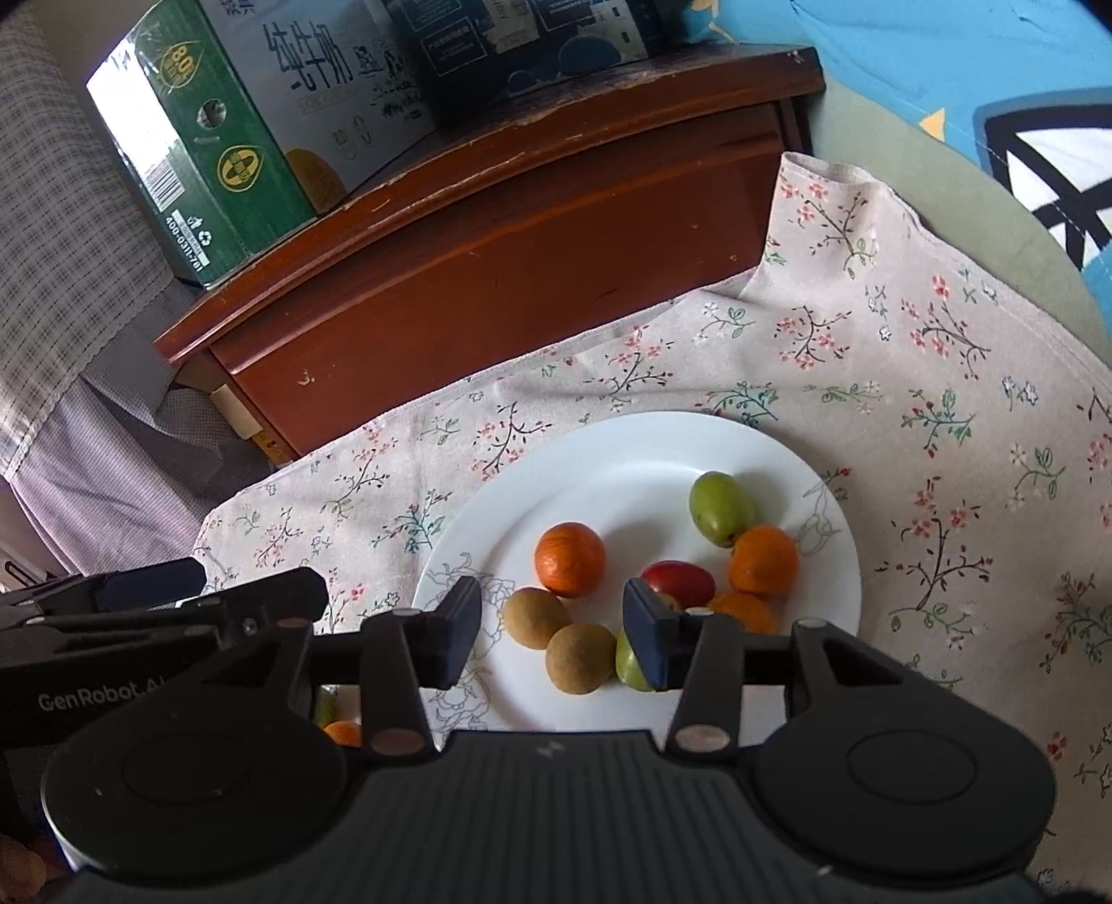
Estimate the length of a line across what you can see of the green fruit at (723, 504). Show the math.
Physical size ≈ 2.6 cm
Edges: (697, 528), (742, 488)
Apparent size = √((742 − 697)² + (528 − 488)²) = 60 px
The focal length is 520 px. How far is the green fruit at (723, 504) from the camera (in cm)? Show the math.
Depth = focal length × physical size ÷ apparent size = 520 × 2.6 ÷ 60 = 22.5 cm
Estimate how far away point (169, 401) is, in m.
0.483
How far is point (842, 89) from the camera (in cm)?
19.8
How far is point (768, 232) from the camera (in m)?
0.286
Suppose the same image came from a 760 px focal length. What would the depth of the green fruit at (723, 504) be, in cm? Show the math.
Depth = focal length × physical size ÷ apparent size = 760 × 2.6 ÷ 60 = 32.9 cm
